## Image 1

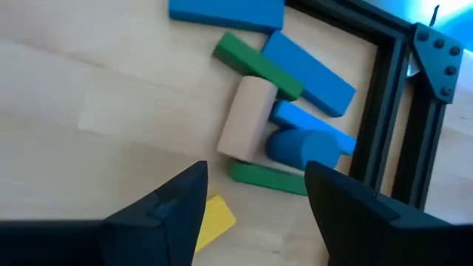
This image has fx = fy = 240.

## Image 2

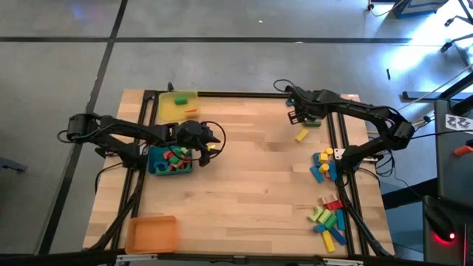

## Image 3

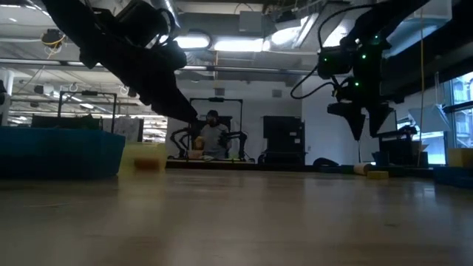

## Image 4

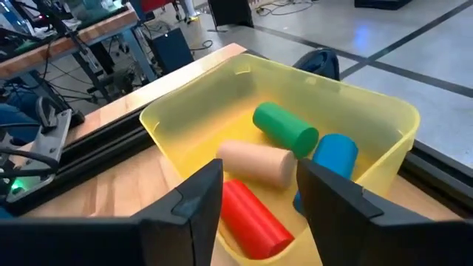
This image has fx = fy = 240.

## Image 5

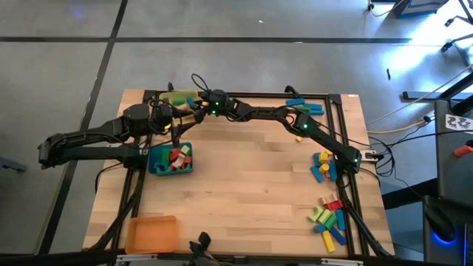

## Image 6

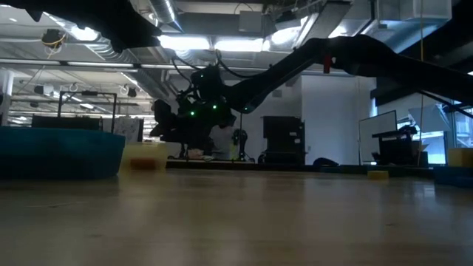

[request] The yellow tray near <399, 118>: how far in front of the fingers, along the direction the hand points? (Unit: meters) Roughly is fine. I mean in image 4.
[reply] About 0.03 m.
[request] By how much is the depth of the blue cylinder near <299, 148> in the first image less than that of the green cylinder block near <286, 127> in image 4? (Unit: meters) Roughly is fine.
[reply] 0.04 m.
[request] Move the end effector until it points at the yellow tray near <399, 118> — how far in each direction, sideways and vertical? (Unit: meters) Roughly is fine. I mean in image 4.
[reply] 0.08 m right, then 0.01 m up.
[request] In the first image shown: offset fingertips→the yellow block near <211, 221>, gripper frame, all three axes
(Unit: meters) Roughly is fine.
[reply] 0.03 m left, then 0.08 m down, then 0.06 m forward.
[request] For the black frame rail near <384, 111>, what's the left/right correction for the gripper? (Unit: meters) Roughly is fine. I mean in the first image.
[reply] 0.13 m right.
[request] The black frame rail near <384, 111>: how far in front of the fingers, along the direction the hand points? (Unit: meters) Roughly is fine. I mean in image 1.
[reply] About 0.12 m.
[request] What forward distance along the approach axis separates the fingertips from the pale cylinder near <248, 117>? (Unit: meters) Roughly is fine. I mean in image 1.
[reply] About 0.08 m.
